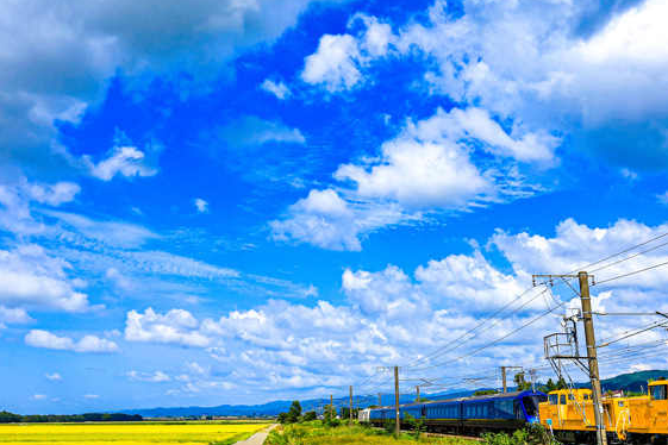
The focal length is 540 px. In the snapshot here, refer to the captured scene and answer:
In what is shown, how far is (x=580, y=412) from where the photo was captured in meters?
35.8

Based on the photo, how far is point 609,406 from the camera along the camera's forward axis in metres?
33.9

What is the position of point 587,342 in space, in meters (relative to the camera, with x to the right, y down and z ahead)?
(11.23, 5.41, 23.72)

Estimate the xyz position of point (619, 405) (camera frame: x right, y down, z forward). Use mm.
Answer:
(17445, 11308, 32699)

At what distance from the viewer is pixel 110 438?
75.8 metres

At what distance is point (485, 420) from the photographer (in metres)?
47.6

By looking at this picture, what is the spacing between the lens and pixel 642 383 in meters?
35.8

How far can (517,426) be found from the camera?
42.2m

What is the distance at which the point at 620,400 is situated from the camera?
33012 millimetres

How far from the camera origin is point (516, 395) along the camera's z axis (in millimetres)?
43749

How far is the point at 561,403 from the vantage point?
38.7 m
